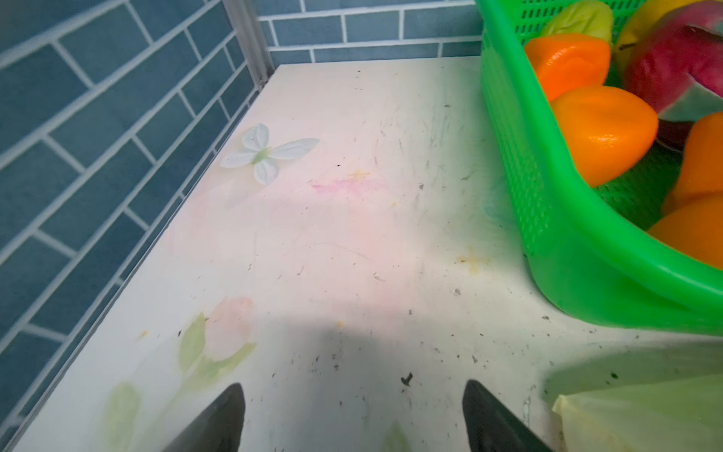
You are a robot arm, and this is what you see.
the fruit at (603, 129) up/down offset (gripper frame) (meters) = up by 0.077
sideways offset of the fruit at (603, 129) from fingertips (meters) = right by 0.176
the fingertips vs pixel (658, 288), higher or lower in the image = lower
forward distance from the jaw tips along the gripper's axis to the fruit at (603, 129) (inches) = 5.0
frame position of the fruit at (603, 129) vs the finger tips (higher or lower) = higher
